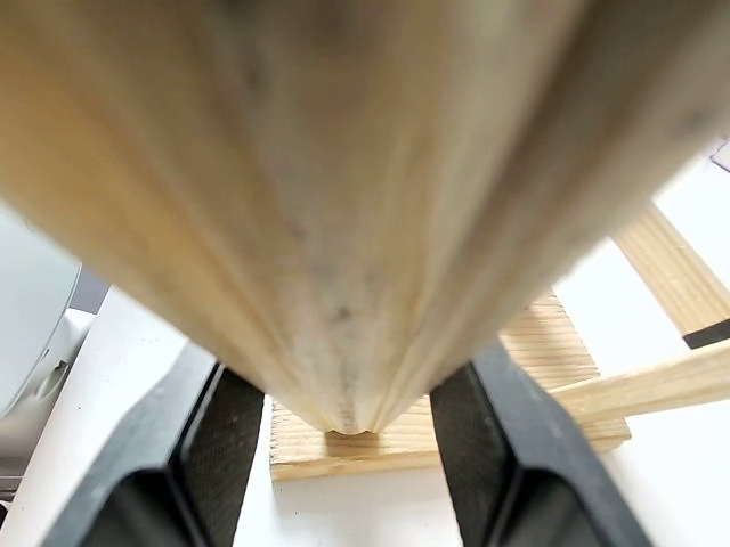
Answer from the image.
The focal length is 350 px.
Q1. Which is farther from the spot the photo was taken from, pixel [495, 358] or the leg at [343, 194]?
A1. Pixel [495, 358] is further away.

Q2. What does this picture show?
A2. It shows a close-up view from a gripper with two dark fingers around a grooved wooden piece, with more pieces of light wood on a white surface behind it.

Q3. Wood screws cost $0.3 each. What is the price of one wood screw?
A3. $0.3

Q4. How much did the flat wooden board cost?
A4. The photo can't tell me that.

Q5. Give an estimate of the distance between pixel [142, 288] and the leg at [343, 194]. [meters] No need to be exact.
A5. That's roughly 0.03 metres.

Q6. Need depth of pixel [63, 472] from the camera. [meters] No need to be exact.
A6. Approximately 0.20 metres.

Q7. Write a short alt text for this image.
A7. A gripper holds a grooved piece of pale wood above a flat wooden board on a white surface.

